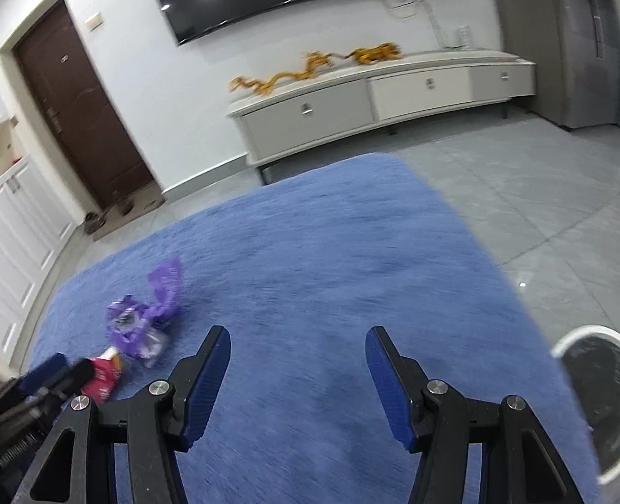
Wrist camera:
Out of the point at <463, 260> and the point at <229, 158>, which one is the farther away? The point at <229, 158> is the farther one.
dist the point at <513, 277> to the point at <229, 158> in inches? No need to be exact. I get 58 in.
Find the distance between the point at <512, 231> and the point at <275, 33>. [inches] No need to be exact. It comes to 54 in.
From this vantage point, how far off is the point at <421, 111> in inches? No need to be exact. Close to 49 in.
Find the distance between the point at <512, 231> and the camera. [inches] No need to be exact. Maybe 30 in.
